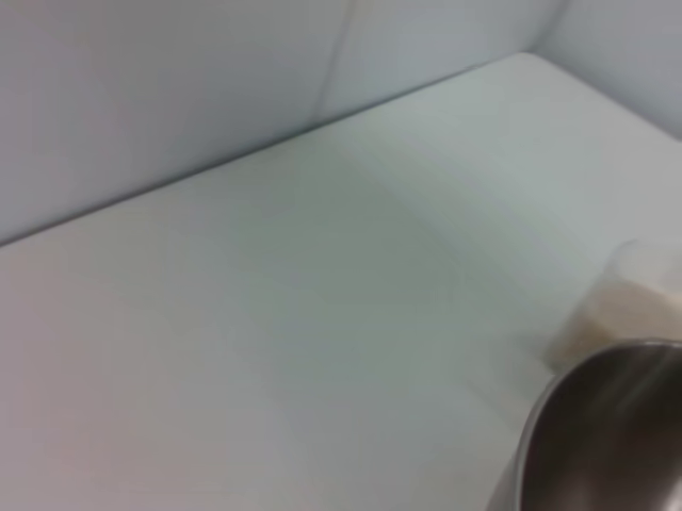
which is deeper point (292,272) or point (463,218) Point (463,218) is the farther one.
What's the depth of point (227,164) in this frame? It's 50.1 cm away.
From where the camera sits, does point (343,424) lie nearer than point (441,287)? yes
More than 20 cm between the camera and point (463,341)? yes
